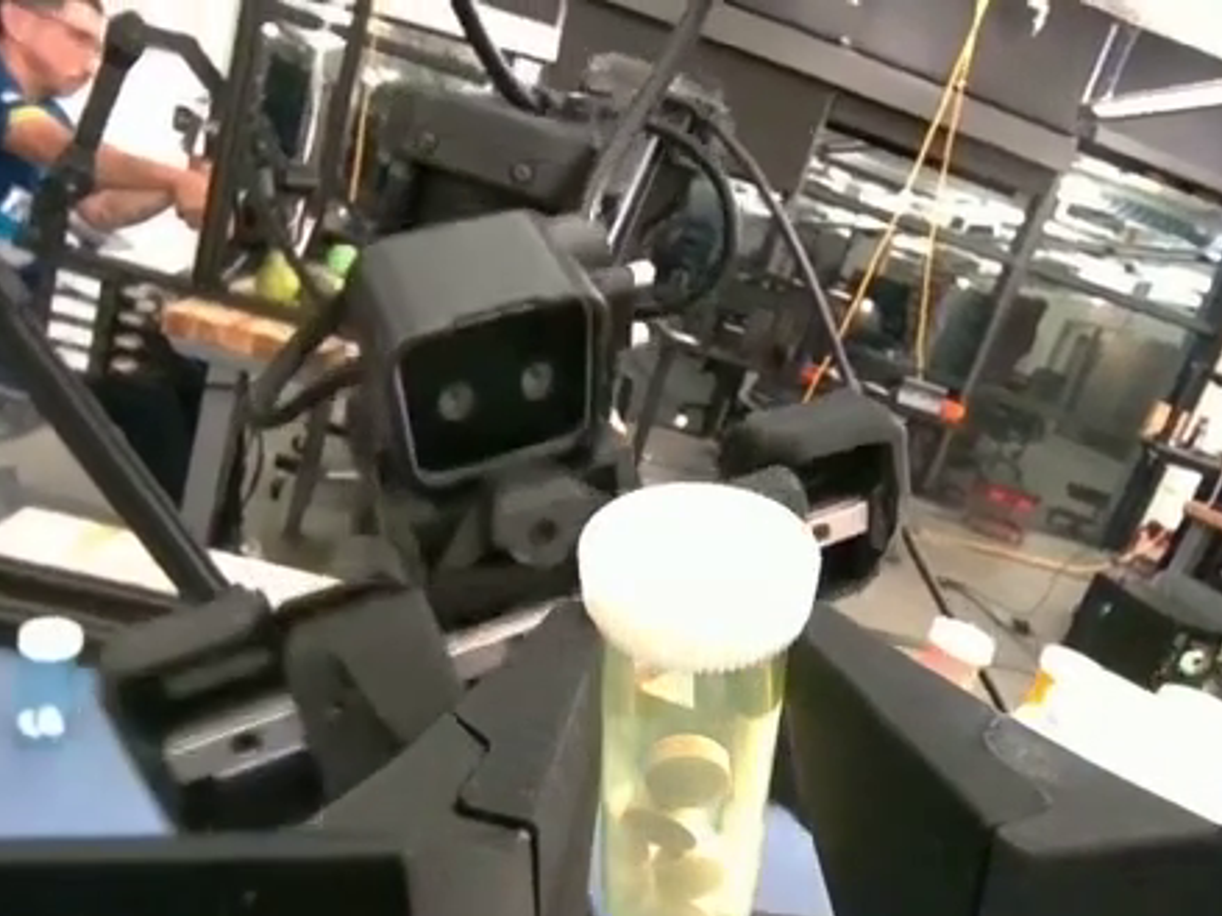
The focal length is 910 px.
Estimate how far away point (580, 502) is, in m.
0.21
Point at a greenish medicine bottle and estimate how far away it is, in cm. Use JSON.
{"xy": [680, 794], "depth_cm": 10.6}
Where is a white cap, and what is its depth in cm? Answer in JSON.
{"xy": [700, 580], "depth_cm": 9.6}
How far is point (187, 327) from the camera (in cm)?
152.2
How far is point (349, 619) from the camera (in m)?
0.18
